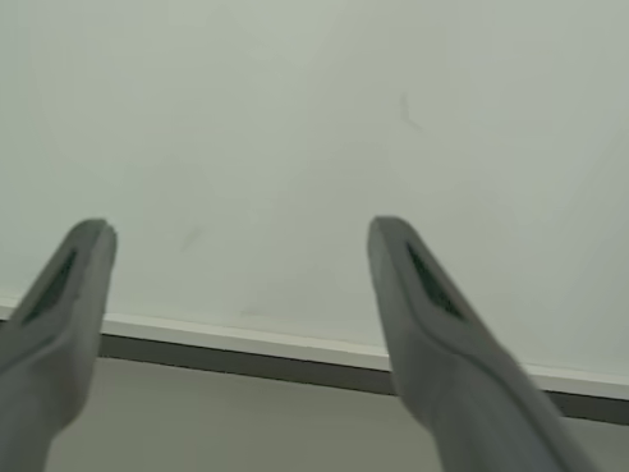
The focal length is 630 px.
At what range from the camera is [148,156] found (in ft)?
2.07

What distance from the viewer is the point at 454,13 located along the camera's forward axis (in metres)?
0.56

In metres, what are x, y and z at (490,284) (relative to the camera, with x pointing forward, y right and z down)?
(0.717, 0.189, 0.052)

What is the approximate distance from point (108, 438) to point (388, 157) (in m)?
0.43

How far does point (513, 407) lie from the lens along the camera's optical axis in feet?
0.24

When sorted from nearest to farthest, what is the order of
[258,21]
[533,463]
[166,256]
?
[533,463] < [258,21] < [166,256]

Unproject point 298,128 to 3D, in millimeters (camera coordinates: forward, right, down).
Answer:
(616, -16, -107)

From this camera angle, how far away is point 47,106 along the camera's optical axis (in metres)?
0.60

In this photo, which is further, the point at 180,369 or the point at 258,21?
the point at 180,369

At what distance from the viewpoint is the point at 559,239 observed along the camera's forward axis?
2.249 ft

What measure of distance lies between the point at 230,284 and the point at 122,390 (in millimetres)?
187

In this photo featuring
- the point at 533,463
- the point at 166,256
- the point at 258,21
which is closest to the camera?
the point at 533,463

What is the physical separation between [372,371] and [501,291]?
180 millimetres

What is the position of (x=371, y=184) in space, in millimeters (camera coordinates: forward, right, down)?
(650, 57, -53)

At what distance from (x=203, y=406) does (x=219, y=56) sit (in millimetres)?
408

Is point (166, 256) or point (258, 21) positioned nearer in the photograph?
point (258, 21)

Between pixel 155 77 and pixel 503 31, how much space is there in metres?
0.32

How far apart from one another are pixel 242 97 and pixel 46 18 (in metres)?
0.20

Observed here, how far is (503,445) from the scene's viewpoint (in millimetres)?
72

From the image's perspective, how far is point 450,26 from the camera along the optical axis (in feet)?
1.85

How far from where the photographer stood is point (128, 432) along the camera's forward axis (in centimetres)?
68.7

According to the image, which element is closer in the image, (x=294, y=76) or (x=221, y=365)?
(x=294, y=76)

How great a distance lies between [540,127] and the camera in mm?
618
